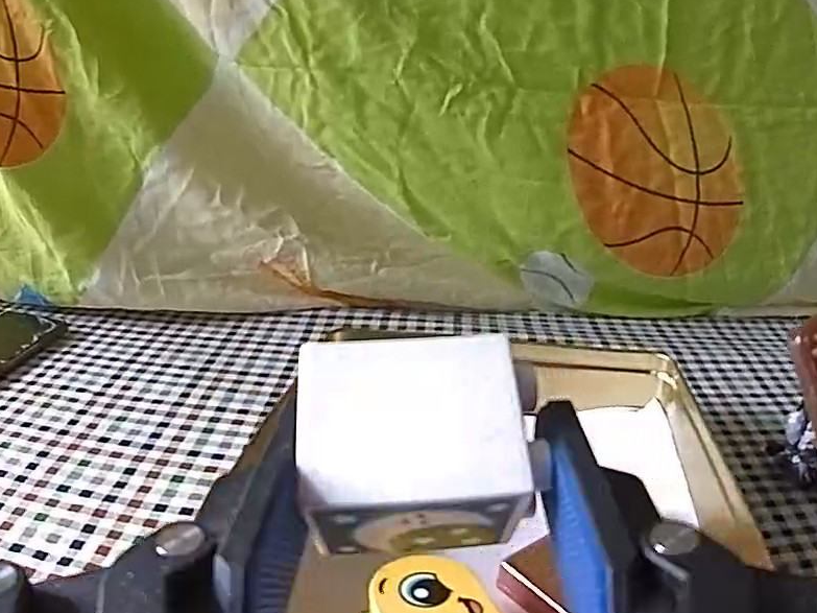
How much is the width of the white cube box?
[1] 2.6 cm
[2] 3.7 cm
2
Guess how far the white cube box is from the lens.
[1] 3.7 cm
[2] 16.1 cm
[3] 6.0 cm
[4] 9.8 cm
4
